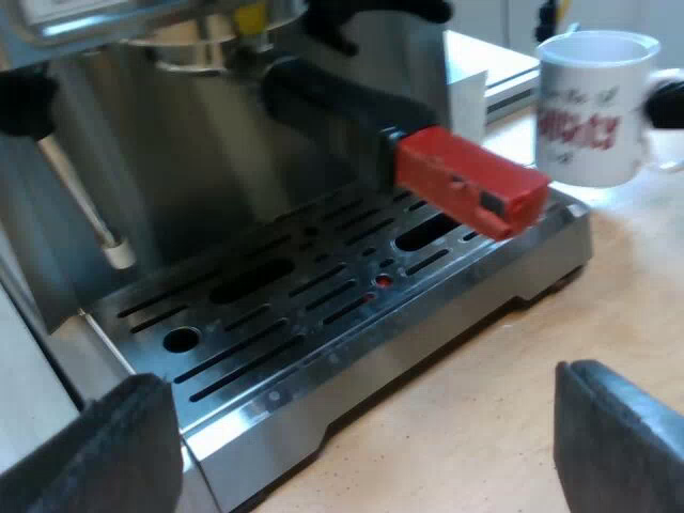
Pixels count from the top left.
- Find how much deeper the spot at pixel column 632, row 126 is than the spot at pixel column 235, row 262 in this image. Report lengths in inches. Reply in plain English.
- The front-to-back separation from the spot at pixel column 235, row 262 back to the spot at pixel column 632, row 126 is 2.8 inches.
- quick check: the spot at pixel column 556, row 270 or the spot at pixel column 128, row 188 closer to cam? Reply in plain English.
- The nearer to the camera, of the spot at pixel column 556, row 270 and the spot at pixel column 128, row 188, is the spot at pixel column 128, row 188.
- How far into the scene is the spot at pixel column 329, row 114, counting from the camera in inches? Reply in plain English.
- The z-distance from the camera to the spot at pixel column 329, row 114 is 8.8 inches.
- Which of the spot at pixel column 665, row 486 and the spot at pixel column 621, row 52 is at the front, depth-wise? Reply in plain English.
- Comparing how far the spot at pixel column 665, row 486 and the spot at pixel column 621, row 52 are from the camera, the nearer is the spot at pixel column 665, row 486.
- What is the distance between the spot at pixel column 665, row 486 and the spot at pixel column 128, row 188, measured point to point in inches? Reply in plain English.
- The spot at pixel column 128, row 188 lies at a distance from the spot at pixel column 665, row 486 of about 12.4 inches.
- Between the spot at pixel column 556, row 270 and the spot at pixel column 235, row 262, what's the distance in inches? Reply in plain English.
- The distance from the spot at pixel column 556, row 270 to the spot at pixel column 235, row 262 is 8.1 inches.
